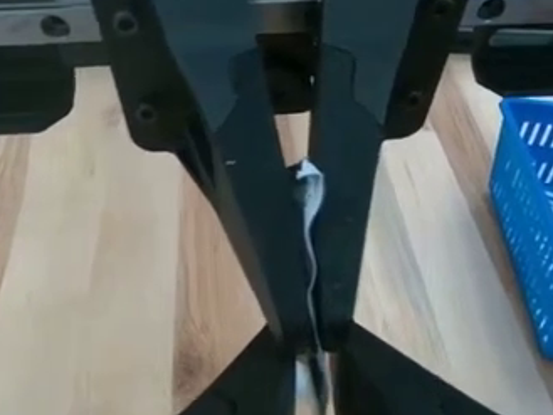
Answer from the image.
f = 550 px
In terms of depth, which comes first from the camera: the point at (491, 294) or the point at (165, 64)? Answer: the point at (165, 64)
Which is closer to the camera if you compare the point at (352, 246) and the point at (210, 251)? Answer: the point at (352, 246)
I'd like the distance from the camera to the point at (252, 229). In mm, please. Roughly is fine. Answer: 85 mm
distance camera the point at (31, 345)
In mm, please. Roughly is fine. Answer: 243 mm
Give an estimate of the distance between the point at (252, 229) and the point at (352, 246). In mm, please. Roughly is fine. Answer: 16 mm
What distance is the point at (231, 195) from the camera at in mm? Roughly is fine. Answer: 88 mm
